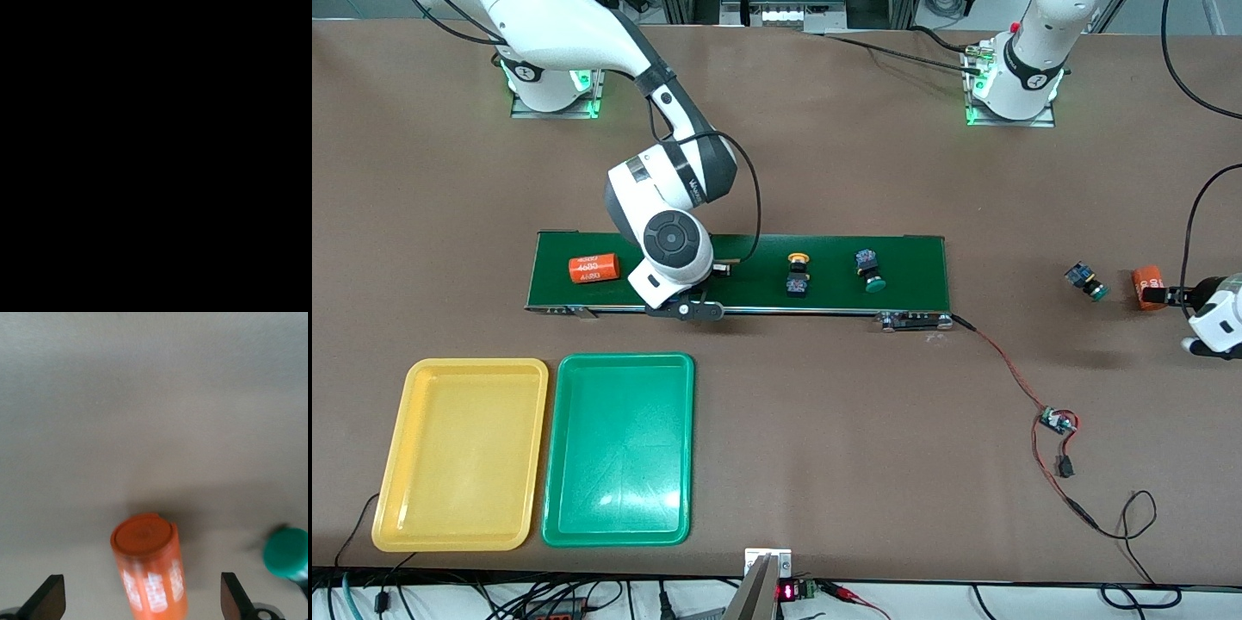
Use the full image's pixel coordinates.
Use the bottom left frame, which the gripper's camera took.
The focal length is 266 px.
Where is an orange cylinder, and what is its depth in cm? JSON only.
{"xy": [150, 575], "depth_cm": 16.7}
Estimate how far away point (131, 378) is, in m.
0.15
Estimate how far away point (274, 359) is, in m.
0.14
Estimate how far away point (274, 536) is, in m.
0.20
